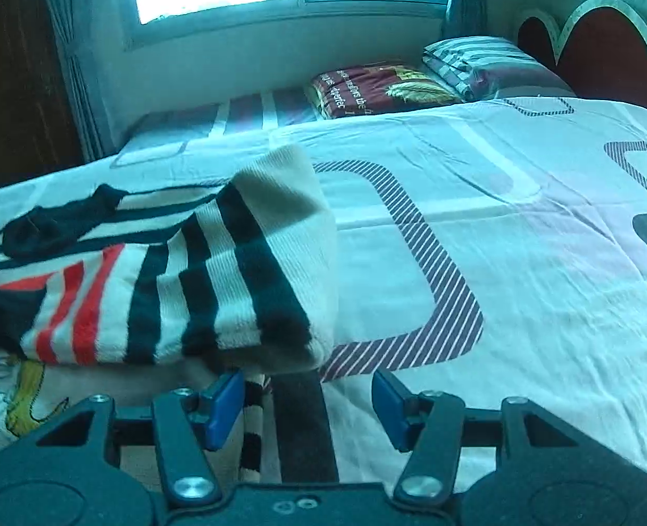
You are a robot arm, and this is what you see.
Depth to the bed at pixel [552, 254], please. 26.3 centimetres
What's the length of the vector from point [16, 263] to the bed at pixel [552, 254]? 48.4 centimetres
Tell me the distance from the camera to point [16, 263]. 29.6 centimetres
In this picture, how far from the camera is point [481, 329]? 21.6 centimetres
200 centimetres — is point [453, 40] closer than that to the camera? yep
What's the extra depth of point [137, 145] beyond point [555, 245]? 108.0 centimetres
What is the true 3D distance from point [481, 329] to point [535, 317]? 4.1 centimetres
Length of the straight line joining point [555, 245] and point [137, 145]? 148.7 centimetres
